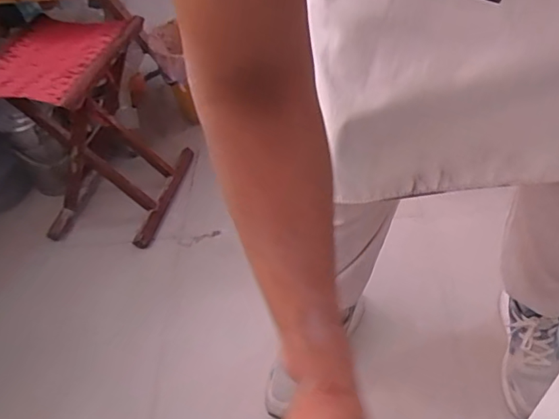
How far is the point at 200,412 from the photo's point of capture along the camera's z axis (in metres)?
1.065

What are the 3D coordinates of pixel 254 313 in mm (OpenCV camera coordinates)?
(-57, 253, 1214)

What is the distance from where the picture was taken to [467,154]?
56.5 cm

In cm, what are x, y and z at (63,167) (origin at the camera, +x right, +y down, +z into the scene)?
(-57.9, -11.1, 144.1)

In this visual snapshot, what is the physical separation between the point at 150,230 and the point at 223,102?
1033 millimetres

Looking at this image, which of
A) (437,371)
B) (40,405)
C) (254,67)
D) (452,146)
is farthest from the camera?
(40,405)

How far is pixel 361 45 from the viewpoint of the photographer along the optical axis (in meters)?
0.515

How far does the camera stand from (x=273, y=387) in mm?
943

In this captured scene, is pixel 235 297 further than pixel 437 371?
Yes

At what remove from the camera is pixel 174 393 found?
107.6cm

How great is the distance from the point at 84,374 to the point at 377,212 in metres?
0.912

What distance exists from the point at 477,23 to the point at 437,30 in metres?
0.038

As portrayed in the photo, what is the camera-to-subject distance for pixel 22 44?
1.199 metres

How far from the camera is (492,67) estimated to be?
0.481 m

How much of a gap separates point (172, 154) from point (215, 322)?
1.874 feet

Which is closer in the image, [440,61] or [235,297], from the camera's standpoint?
[440,61]

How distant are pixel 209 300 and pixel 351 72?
0.800 m

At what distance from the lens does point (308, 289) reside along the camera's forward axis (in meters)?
0.392

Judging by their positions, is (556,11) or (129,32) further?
(129,32)

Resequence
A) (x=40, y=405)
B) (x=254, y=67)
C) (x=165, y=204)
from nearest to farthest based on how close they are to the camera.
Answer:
(x=254, y=67) → (x=40, y=405) → (x=165, y=204)

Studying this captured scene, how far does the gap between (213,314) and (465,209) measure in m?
0.655

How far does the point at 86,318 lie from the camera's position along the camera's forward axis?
1334 millimetres

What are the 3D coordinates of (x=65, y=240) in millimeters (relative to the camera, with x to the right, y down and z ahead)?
(-553, 84, 1379)
